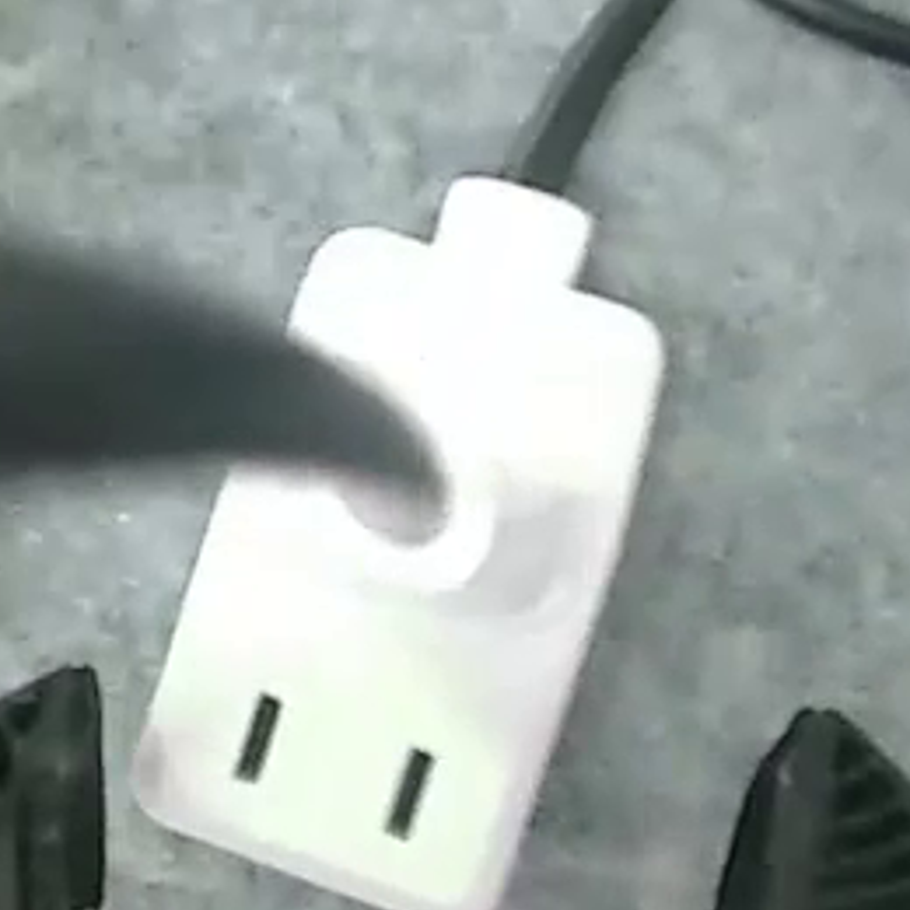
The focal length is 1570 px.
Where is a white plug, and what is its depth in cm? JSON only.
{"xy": [372, 666], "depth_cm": 12.1}
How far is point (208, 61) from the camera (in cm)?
13.9
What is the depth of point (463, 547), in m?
0.119
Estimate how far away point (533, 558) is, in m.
0.120
